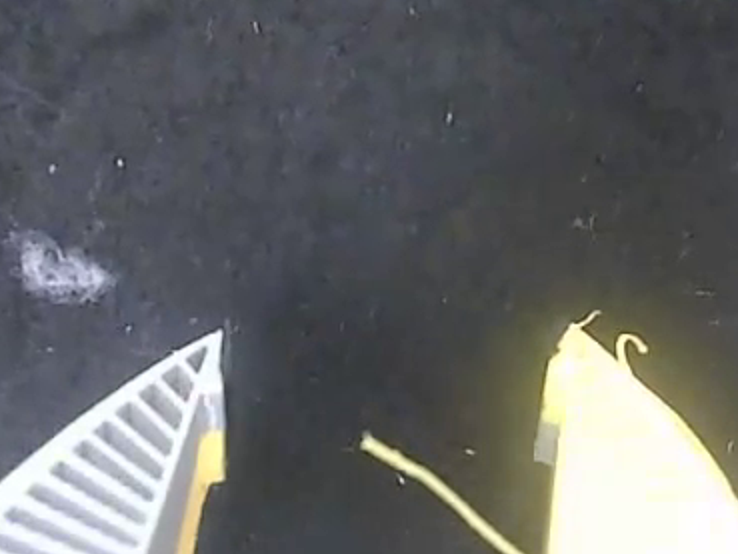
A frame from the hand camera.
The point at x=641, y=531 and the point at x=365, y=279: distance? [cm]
7
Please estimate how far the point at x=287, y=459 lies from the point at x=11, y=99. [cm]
7
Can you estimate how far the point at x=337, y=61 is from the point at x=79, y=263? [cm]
5
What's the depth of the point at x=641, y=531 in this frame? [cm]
9
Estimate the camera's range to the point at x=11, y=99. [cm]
14
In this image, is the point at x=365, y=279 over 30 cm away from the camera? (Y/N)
N
